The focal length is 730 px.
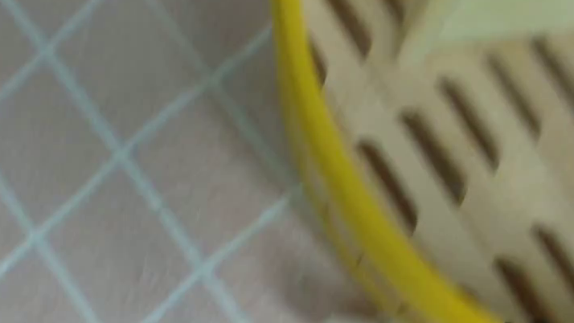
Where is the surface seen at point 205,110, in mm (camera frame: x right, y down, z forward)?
(-28, -17, 249)

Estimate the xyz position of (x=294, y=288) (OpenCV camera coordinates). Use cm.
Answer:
(0.3, 4.0, 23.1)

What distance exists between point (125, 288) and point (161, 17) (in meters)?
0.096

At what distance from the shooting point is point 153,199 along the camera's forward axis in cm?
24.6

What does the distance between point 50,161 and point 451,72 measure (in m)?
0.139

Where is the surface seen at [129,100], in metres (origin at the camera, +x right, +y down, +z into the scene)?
(-0.055, -0.022, 0.255)

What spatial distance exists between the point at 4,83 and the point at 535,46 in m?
0.181

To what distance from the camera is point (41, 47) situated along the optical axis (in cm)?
26.5

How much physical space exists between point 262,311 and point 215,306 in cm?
1.6

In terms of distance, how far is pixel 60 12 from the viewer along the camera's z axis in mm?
267

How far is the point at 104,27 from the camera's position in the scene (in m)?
0.263

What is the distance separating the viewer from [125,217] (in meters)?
0.246

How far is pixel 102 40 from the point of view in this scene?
26.2 centimetres

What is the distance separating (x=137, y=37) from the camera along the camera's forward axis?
0.851 feet

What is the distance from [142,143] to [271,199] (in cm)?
5.0

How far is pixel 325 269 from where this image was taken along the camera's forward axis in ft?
0.757

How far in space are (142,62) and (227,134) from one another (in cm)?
4.2

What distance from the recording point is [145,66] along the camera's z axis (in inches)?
10.10
